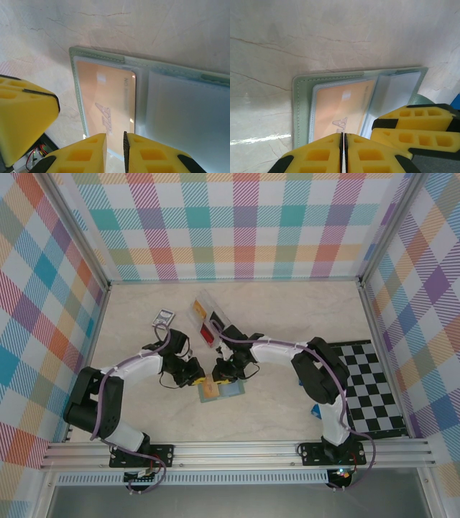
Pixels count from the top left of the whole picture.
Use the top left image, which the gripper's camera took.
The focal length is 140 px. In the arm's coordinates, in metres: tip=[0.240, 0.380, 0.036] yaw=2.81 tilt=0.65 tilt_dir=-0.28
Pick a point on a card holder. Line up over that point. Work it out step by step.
Card holder: at (97, 54)
Going straight down, the gripper lands at: (132, 123)
Gap right in the image ≈ -0.035 m
Gap up in the image ≈ 0.046 m
Image right, in the arm's axes = (cos(yaw), sin(yaw)) = (cos(2.81), sin(2.81)) = (-0.946, 0.326)
Image up, in the arm's axes = (-sin(yaw), cos(yaw)) = (-0.326, -0.946)
Move = gap right · image right + gap up · image up = -0.035 · (-0.946, 0.326) + 0.046 · (-0.326, -0.946) = (0.018, -0.055) m
Goal = tip + move = (0.240, 0.380) + (0.018, -0.055) = (0.258, 0.325) m
Length of the move = √(0.018² + (-0.055)²) = 0.058 m
Lined up to begin with (within 0.02 m)? 0.058 ≥ 0.02, so no
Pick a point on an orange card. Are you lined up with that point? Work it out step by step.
Orange card: at (104, 97)
Going straight down, the gripper lands at: (132, 123)
Gap right in the image ≈ -0.027 m
Gap up in the image ≈ 0.013 m
Image right, in the arm's axes = (cos(yaw), sin(yaw)) = (cos(2.81), sin(2.81)) = (-0.946, 0.326)
Image up, in the arm's axes = (-sin(yaw), cos(yaw)) = (-0.326, -0.946)
Move = gap right · image right + gap up · image up = -0.027 · (-0.946, 0.326) + 0.013 · (-0.326, -0.946) = (0.021, -0.021) m
Goal = tip + move = (0.240, 0.380) + (0.021, -0.021) = (0.261, 0.359) m
Length of the move = √(0.021² + (-0.021)²) = 0.030 m
Lined up (within 0.02 m)? 0.030 ≥ 0.02, so no
